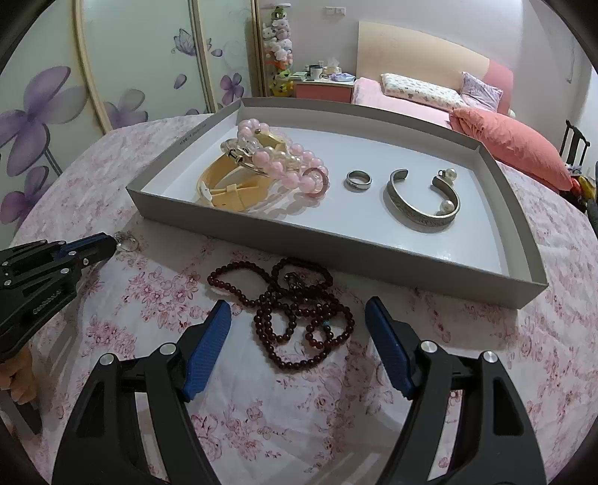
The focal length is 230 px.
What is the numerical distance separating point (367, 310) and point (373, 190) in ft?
0.367

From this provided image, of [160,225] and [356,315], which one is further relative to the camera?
[160,225]

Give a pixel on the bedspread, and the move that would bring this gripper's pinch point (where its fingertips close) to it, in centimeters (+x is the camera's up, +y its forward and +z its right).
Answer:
(467, 336), offset (-2.1, -2.5, 10.2)

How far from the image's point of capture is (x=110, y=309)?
0.120m

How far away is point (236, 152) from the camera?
0.158m

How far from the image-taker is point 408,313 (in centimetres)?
11.8

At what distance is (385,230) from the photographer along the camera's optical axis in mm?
156

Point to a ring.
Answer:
(358,180)

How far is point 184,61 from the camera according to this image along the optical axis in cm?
90.6

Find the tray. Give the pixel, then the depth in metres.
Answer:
(336,250), 0.120 metres

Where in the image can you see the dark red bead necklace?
(295, 313)

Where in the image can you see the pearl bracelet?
(127, 241)

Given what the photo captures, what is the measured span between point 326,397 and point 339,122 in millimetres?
274

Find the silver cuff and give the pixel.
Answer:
(422,202)

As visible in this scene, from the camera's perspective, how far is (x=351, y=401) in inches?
3.59

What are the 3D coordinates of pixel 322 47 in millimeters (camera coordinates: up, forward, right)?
(1687, 1456, 203)

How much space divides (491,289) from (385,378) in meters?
0.083

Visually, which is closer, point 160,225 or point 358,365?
point 358,365

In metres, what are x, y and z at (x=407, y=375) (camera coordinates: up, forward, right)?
(-0.044, 0.061, 0.036)

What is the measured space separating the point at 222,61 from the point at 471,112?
159.6 cm

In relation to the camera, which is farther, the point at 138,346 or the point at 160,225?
the point at 160,225

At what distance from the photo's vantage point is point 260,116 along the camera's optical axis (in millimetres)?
271

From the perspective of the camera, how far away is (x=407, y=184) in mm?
190
